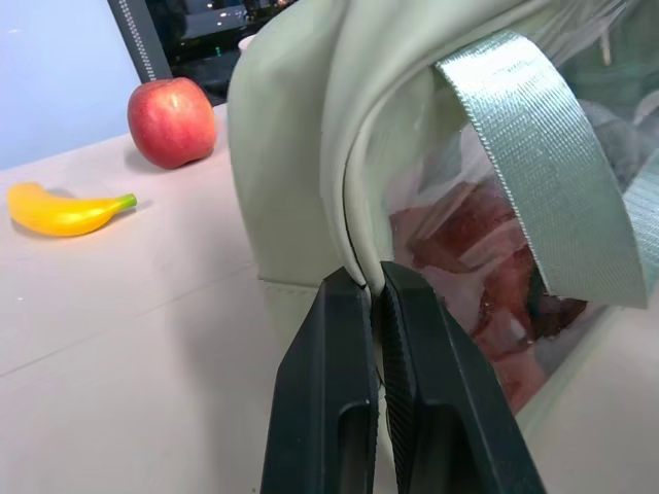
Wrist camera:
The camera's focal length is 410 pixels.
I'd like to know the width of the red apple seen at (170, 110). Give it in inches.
The red apple seen at (170, 110) measures 3.3 in across.
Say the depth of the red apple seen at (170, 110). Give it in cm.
The red apple seen at (170, 110) appears at a camera distance of 39.7 cm.
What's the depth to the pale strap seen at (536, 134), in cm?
From the lens, the pale strap seen at (536, 134) is about 8.9 cm away.
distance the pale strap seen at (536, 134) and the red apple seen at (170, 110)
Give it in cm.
The red apple seen at (170, 110) lies at a distance from the pale strap seen at (536, 134) of about 38.5 cm.
